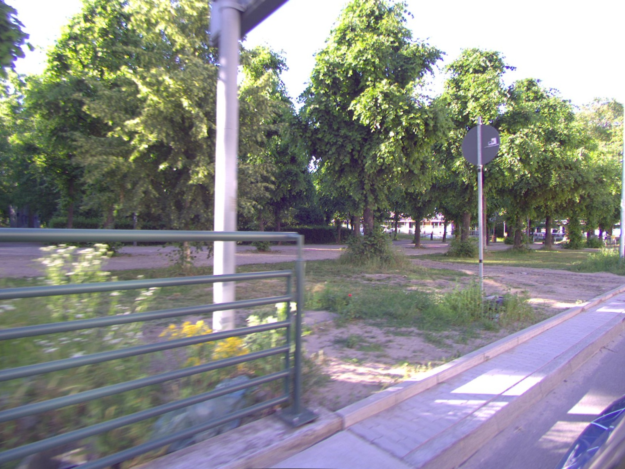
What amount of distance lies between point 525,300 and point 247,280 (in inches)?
219

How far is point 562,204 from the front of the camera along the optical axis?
28331 millimetres

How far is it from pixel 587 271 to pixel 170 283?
43.5ft

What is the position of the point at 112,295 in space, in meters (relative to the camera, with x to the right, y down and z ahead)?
(-3.45, 1.01, 6.51)

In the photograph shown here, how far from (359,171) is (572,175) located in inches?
539

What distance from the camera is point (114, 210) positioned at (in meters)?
8.03

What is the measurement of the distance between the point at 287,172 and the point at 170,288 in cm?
1183

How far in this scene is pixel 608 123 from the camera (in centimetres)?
6183

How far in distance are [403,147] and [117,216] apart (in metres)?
9.60

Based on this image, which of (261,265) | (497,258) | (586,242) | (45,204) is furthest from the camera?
(586,242)

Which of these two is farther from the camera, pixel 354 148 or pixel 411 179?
pixel 411 179

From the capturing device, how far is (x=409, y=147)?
13.0 meters

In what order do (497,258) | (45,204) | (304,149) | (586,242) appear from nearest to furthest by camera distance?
(304,149), (497,258), (45,204), (586,242)

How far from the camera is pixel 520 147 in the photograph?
16965 millimetres

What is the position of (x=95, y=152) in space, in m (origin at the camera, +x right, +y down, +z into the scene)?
(-4.93, -1.79, 8.56)

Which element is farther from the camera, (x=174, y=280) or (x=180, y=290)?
(x=174, y=280)

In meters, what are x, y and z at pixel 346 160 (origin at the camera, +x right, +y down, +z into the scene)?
(1.10, -2.32, 12.63)

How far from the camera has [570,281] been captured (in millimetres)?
10622

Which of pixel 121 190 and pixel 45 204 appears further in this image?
pixel 45 204

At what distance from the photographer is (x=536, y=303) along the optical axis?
733 centimetres

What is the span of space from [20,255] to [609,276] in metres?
19.4

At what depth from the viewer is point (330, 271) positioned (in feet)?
37.2

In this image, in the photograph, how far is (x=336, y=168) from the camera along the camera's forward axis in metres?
15.8
